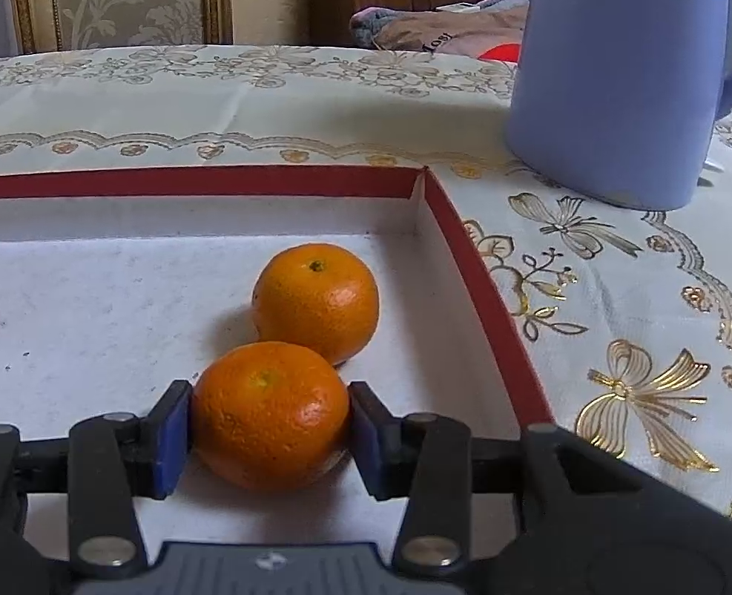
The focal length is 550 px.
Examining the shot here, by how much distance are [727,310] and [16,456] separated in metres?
0.292

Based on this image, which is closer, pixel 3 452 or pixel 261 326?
pixel 3 452

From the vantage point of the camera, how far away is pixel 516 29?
3.517 ft

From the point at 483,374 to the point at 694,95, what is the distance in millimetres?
243

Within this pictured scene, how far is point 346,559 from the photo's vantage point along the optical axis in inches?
2.33

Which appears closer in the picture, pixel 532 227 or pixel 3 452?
pixel 3 452

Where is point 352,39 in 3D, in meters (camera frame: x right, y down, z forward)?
(-0.014, -0.521, 1.041)

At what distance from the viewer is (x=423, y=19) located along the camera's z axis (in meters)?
1.020

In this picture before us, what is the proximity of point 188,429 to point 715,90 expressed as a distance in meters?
0.354

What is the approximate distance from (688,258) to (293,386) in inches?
9.86

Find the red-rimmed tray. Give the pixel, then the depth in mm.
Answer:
(477, 271), 192 mm

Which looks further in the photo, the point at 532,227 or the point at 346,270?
the point at 532,227

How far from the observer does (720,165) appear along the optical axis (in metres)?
0.391

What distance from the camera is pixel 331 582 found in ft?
0.181

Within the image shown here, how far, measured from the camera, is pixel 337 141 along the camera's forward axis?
0.346m

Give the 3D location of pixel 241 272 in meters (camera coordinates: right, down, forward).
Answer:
(-0.052, -0.010, 0.226)

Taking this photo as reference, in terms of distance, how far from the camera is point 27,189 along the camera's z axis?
21.7 centimetres

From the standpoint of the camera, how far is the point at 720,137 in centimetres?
45.5
